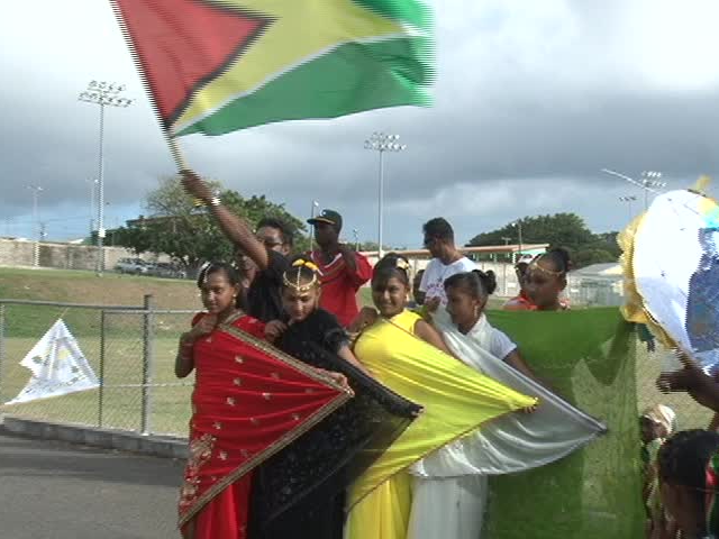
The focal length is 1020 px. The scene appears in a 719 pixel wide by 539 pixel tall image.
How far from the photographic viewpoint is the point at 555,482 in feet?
15.4

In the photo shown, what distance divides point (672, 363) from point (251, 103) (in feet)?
6.75

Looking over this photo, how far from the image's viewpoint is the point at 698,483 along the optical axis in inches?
88.9

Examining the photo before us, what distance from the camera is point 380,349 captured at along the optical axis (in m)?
4.83

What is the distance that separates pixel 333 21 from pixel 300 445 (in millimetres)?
1953

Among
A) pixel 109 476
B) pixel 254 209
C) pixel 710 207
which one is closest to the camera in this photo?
pixel 710 207

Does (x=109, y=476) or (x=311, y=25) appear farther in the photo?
(x=109, y=476)

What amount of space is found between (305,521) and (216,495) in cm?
45

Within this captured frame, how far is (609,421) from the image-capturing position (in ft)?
15.3

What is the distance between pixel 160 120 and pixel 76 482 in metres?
4.86

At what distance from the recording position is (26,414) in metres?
12.5

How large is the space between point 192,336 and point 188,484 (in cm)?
72

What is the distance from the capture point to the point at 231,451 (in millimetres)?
4874

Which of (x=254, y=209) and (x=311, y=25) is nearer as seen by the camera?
(x=311, y=25)

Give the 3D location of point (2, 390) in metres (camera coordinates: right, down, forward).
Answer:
(-4.57, 1.55, 13.24)

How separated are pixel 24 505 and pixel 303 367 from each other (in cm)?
367

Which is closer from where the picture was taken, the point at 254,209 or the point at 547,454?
the point at 547,454

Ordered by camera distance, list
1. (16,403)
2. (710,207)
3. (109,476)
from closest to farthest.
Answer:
(710,207)
(109,476)
(16,403)

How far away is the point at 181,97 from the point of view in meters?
4.31

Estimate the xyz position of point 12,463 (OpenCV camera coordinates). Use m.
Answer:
(-3.09, 1.73, 9.21)

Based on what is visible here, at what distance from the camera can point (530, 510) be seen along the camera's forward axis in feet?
15.5

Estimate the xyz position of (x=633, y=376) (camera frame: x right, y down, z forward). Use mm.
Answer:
(1268, 497, 4665)

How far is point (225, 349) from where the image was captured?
4.95 metres
